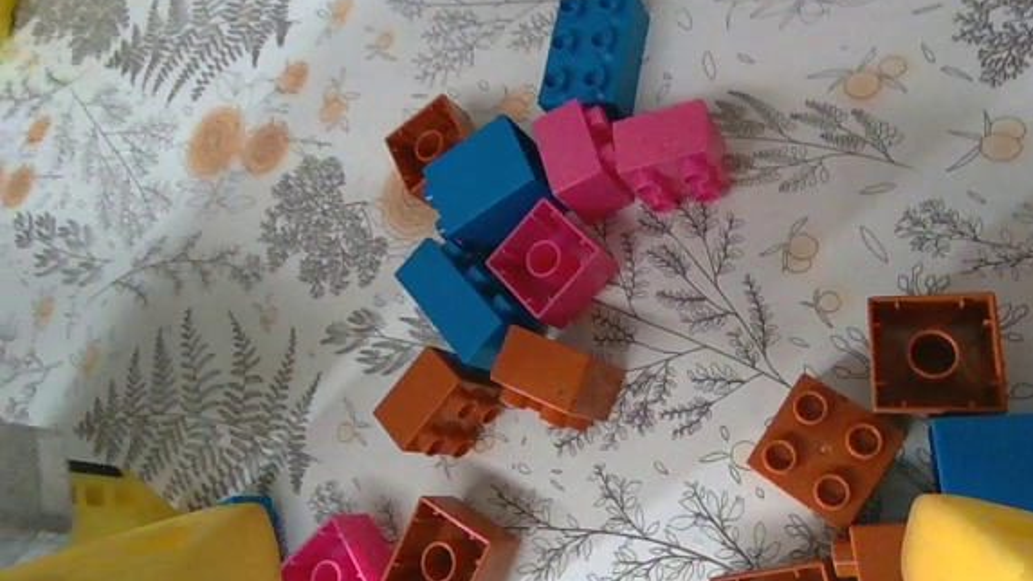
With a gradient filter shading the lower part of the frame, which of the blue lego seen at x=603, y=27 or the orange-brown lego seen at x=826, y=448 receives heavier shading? The orange-brown lego
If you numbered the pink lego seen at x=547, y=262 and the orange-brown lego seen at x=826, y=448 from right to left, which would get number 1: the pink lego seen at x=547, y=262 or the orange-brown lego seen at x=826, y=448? The orange-brown lego
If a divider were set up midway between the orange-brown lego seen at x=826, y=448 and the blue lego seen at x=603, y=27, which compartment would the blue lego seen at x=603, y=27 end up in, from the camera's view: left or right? Left
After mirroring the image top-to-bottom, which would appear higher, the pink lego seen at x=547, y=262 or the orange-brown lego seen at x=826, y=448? The orange-brown lego
